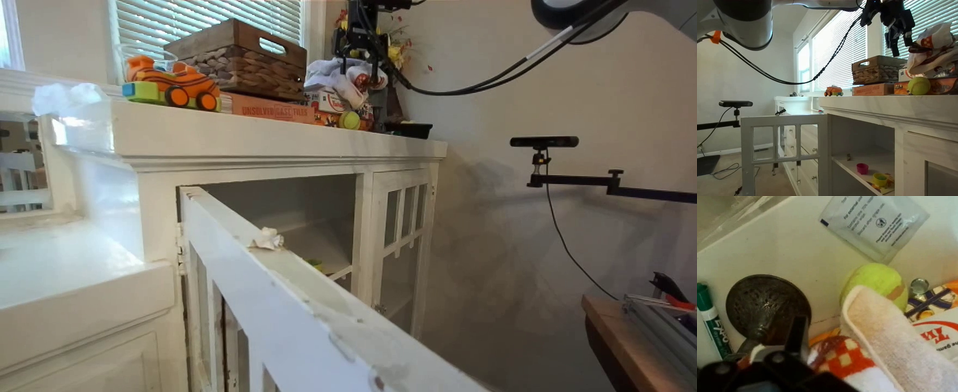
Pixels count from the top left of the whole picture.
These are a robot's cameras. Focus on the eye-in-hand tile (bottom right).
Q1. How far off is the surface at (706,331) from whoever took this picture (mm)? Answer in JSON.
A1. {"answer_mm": 362}

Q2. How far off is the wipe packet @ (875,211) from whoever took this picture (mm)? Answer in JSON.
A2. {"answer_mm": 273}

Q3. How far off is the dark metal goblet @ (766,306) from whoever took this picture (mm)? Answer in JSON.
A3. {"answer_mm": 319}

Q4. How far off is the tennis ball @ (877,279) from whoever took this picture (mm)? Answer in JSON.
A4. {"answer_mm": 253}

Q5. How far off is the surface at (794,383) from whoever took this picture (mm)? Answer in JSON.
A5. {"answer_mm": 97}

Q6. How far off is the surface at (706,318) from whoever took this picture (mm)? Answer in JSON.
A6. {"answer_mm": 332}

